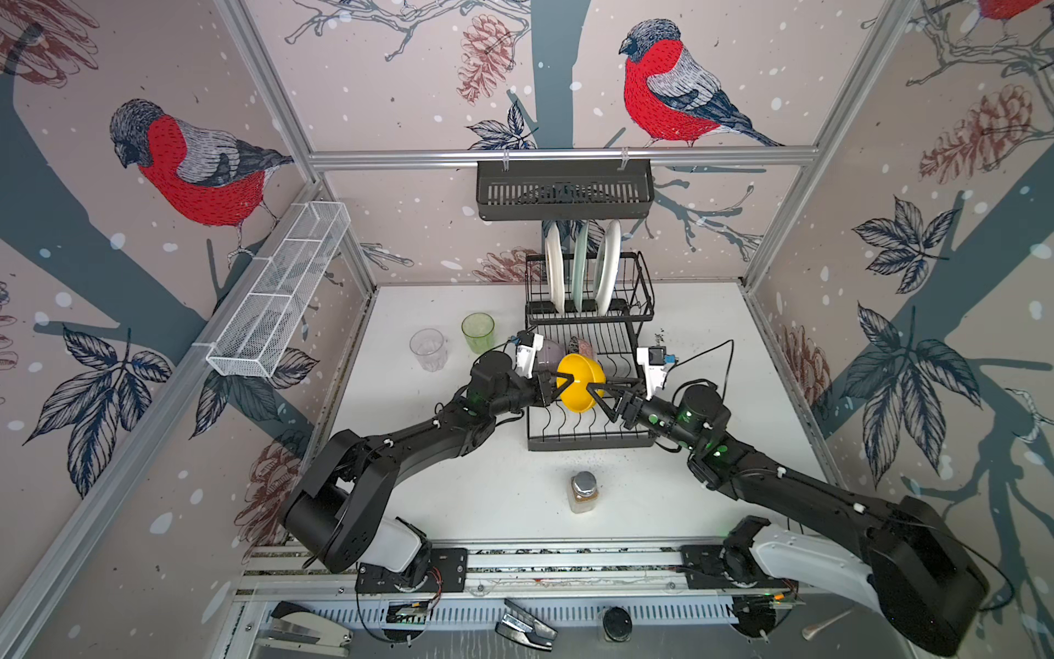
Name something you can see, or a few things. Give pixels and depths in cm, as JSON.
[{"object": "clear glass tumbler", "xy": [428, 345], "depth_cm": 104.9}, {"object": "spice jar silver lid", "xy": [584, 495], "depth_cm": 73.4}, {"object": "white plate blue rim", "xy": [607, 272], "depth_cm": 77.0}, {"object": "pale green plate", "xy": [580, 255], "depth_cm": 77.7}, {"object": "white wire mesh shelf", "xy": [299, 253], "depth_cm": 86.9}, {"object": "aluminium base rail", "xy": [611, 568], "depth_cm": 76.1}]
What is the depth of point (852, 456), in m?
0.867
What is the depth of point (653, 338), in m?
1.105
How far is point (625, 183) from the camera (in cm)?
96.0
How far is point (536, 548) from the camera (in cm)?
78.0
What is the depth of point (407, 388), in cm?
100.2
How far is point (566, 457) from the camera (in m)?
0.888
